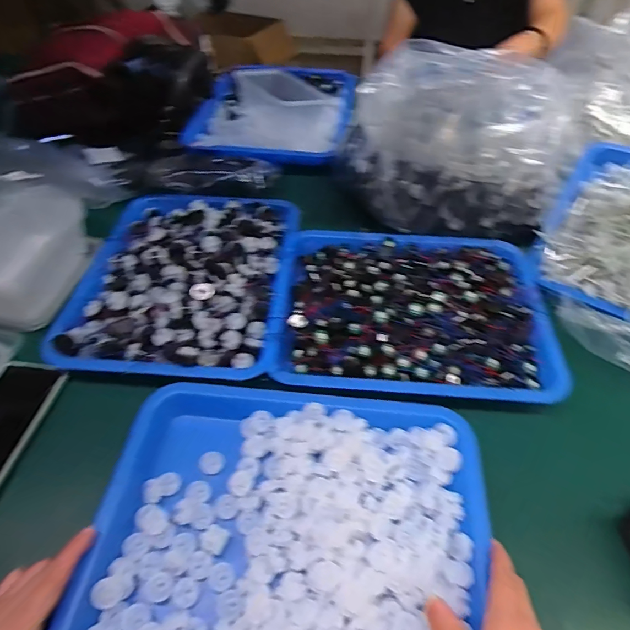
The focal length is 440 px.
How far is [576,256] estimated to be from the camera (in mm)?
561

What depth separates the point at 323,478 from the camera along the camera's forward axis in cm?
39.6

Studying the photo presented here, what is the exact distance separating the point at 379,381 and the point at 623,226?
0.375 m

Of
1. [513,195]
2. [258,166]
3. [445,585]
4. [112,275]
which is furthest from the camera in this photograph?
[258,166]

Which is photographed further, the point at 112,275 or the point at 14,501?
the point at 112,275

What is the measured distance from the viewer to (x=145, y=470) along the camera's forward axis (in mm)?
402

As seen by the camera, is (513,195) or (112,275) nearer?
(112,275)

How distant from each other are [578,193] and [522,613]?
0.555 metres

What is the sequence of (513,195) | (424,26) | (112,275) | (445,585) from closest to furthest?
(445,585) → (112,275) → (513,195) → (424,26)

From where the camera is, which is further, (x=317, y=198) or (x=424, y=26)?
(x=424, y=26)

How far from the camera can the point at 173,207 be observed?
24.72 inches

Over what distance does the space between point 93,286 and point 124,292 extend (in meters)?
0.056

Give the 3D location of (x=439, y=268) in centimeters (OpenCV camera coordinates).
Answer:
(15.7, -5.8, 55.1)

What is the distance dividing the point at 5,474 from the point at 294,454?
10.93 inches

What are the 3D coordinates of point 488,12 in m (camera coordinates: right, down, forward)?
(0.460, -0.800, 1.162)

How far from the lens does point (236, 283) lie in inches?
20.50

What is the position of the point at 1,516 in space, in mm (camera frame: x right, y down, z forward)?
(-325, 209, 455)

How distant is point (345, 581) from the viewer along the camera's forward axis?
1.130 feet

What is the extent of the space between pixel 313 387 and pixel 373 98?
379 mm

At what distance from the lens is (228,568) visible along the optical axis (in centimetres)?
36.2

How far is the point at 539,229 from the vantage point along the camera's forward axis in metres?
0.602

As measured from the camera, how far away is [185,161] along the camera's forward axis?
2.164 ft

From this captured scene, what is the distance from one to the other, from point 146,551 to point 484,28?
4.616ft
